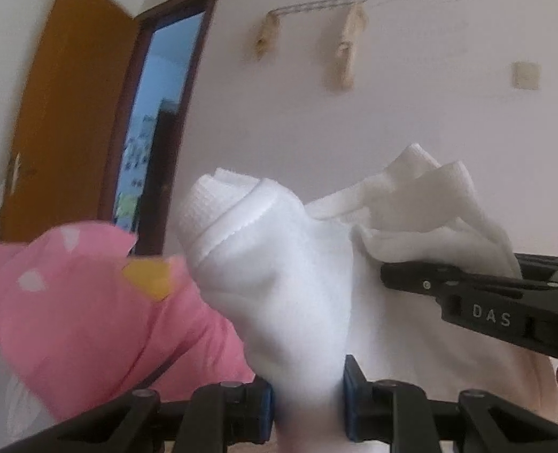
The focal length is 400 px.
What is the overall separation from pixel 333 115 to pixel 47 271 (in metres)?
1.08

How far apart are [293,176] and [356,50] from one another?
491 millimetres

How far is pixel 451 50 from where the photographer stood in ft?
3.53

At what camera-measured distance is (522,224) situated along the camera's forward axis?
927 millimetres

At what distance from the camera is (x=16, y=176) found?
5.230 ft

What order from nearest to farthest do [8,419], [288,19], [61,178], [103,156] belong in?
[8,419], [288,19], [61,178], [103,156]

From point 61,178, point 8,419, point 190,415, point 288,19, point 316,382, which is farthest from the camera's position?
point 61,178

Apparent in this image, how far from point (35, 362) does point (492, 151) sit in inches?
44.17

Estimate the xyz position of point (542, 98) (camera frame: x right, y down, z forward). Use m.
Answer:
(0.736, -0.391, 0.916)

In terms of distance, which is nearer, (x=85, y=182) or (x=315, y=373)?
(x=315, y=373)

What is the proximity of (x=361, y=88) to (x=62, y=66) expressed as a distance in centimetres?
149.1

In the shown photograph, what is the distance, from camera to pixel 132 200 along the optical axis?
2.12 m

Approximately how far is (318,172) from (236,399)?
4.022 feet

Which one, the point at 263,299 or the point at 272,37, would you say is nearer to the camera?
the point at 263,299

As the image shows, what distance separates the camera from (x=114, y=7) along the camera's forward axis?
1.92 metres

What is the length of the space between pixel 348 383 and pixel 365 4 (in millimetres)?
1451

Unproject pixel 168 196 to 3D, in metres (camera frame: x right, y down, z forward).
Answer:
(-0.493, -0.139, 1.735)

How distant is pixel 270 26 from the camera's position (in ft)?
4.79

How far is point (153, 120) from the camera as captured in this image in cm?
211.8

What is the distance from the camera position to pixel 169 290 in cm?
43.4

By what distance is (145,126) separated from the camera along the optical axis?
2143 mm

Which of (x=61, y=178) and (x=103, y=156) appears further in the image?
(x=103, y=156)

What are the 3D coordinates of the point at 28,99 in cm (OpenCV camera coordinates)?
(-120.6, -64.5, 157.5)
